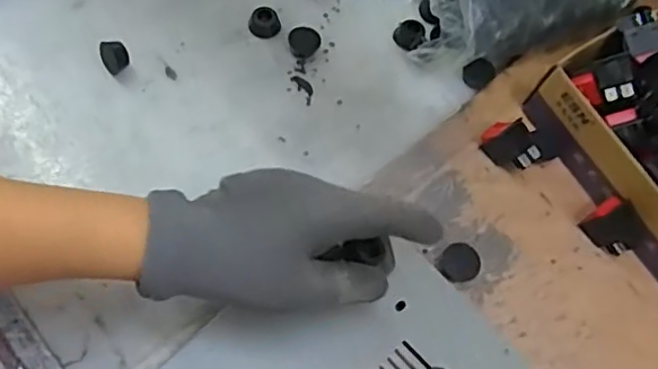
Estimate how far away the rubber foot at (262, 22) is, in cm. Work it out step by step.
Endpoints: (248, 24), (281, 24)
Physical span ≈ 2.6 cm
Span in pixels = 281 - 248 = 33 px
Focal length ≈ 650 px
Distance from the camera = focal length * physical span / span in pixels = 650 * 2.6 / 33 = 51.2 cm
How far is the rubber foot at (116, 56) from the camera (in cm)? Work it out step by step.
Endpoints: (113, 41), (114, 76)
Physical span ≈ 2.6 cm
Span in pixels = sqrt((114 - 113)^2 + (76 - 41)^2) = 35 px
Distance from the camera = focal length * physical span / span in pixels = 650 * 2.6 / 35 = 48.3 cm
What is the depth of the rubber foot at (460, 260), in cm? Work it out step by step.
Endpoints: (435, 262), (481, 262)
Physical span ≈ 3.0 cm
Span in pixels = 481 - 435 = 46 px
Distance from the camera = focal length * physical span / span in pixels = 650 * 3.0 / 46 = 42.4 cm
